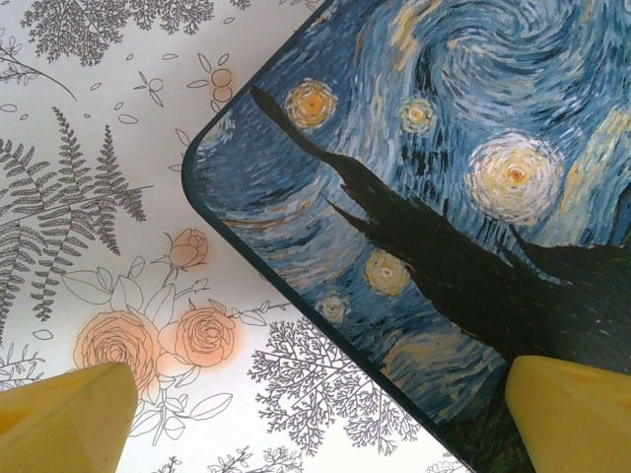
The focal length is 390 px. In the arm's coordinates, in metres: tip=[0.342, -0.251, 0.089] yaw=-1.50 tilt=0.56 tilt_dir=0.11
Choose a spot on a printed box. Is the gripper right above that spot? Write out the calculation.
Printed box: at (445, 197)
Going straight down, the gripper lands at: (329, 334)
Error right in the image ~ 0.031 m
Error up in the image ~ 0.045 m
Image right, in the arm's axes = (cos(yaw), sin(yaw)) = (cos(-1.50), sin(-1.50)) = (0.071, -0.997)
Image up, in the arm's axes = (-sin(yaw), cos(yaw)) = (0.997, 0.071)
Move = error right * image right + error up * image up = 0.031 * (0.071, -0.997) + 0.045 * (0.997, 0.071) = (0.047, -0.028) m
Target = tip + move = (0.342, -0.251) + (0.047, -0.028) = (0.389, -0.279) m
Distance to move = sqrt(0.047**2 + (-0.028)**2) = 0.055 m
Lined up (within 0.02 m)? 0.055 >= 0.02, so no
